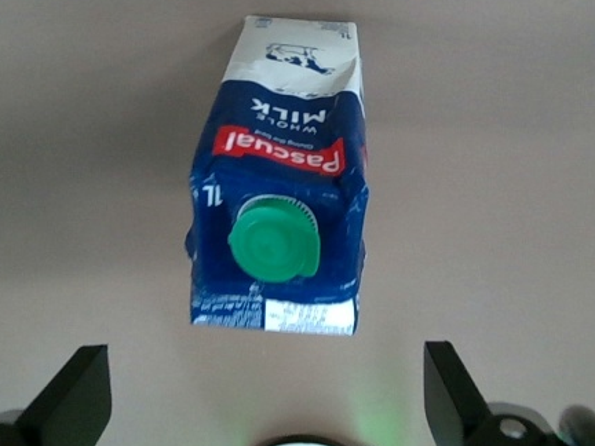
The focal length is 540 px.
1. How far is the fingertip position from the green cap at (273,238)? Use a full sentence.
The gap between the jaw tips and the green cap at (273,238) is about 47 millimeters.
